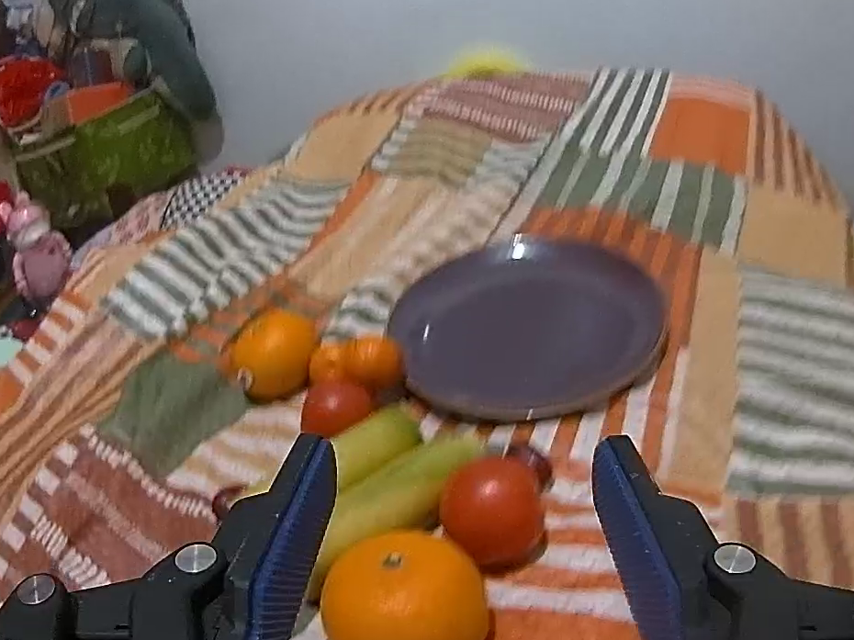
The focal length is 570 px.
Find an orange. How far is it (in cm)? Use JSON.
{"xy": [402, 603], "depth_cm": 18.6}
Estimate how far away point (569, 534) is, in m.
0.251
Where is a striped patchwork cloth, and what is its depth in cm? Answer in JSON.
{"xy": [800, 405], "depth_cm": 29.8}
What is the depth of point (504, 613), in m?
0.219
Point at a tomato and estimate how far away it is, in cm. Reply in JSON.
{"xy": [336, 405], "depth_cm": 30.8}
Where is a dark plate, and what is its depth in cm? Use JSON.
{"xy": [524, 326], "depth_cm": 39.4}
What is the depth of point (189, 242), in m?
0.506
